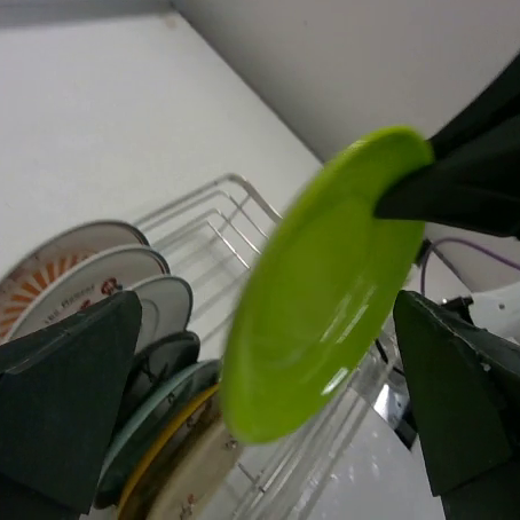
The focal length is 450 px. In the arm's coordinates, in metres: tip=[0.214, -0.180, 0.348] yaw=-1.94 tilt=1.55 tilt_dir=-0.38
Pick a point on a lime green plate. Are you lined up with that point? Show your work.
Lime green plate: pixel (332, 267)
Going straight down, the gripper lands at: (67, 484)
Offset right in the image ≈ 0.050 m
Offset up in the image ≈ 0.047 m
Image right, in the arm's axes = (cos(yaw), sin(yaw)) = (cos(-1.94), sin(-1.94)) = (-0.361, -0.933)
Image up, in the arm's axes = (-sin(yaw), cos(yaw)) = (0.933, -0.361)
Move = offset right × image right + offset up × image up = 0.050 × (-0.361, -0.933) + 0.047 × (0.933, -0.361) = (0.026, -0.064) m
New position = tip + move = (0.214, -0.180) + (0.026, -0.064) = (0.240, -0.244) m
Distance to move = √(0.026² + (-0.064)²) = 0.069 m
Lined up (within 0.02 m)? 0.069 ≥ 0.02, so no
